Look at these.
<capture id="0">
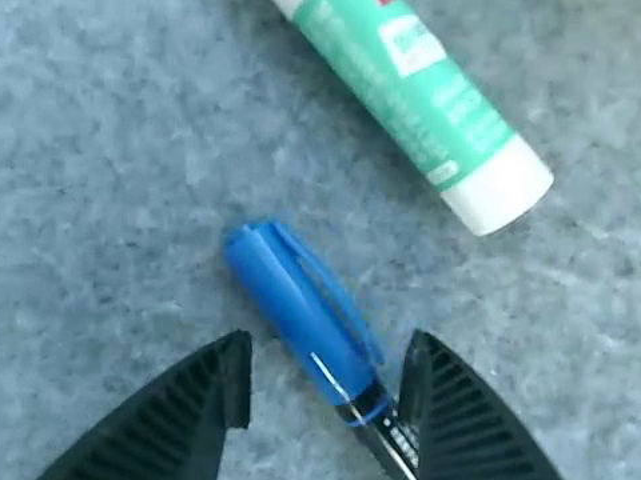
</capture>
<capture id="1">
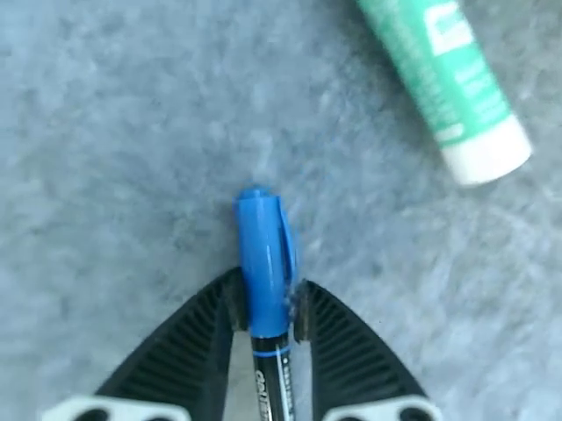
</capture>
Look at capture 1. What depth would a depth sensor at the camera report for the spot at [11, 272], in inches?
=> 4.4 inches
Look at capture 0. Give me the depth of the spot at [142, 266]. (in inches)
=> 4.9 inches
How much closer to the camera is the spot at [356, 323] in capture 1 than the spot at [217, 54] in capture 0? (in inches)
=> 1.1 inches
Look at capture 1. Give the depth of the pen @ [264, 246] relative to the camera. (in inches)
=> 4.2 inches
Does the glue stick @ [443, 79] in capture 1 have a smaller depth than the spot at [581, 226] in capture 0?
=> Yes
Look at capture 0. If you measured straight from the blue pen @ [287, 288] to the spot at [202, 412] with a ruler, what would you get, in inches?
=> 1.2 inches
